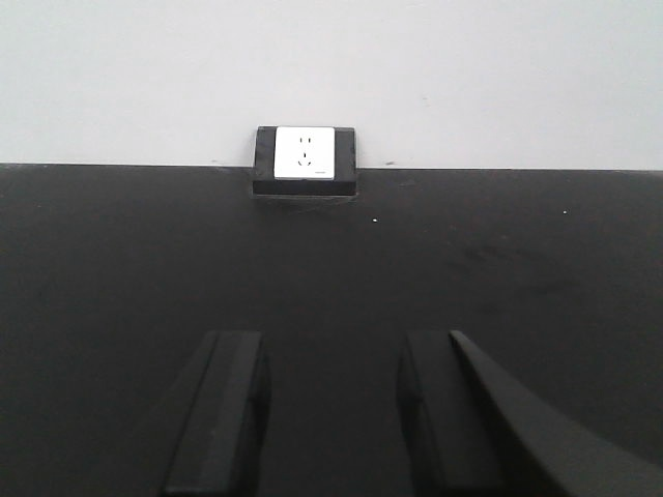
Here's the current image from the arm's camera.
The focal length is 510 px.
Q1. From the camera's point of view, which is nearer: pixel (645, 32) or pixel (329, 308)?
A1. pixel (329, 308)

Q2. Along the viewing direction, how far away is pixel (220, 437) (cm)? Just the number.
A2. 8.1

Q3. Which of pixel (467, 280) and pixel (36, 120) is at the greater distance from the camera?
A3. pixel (36, 120)

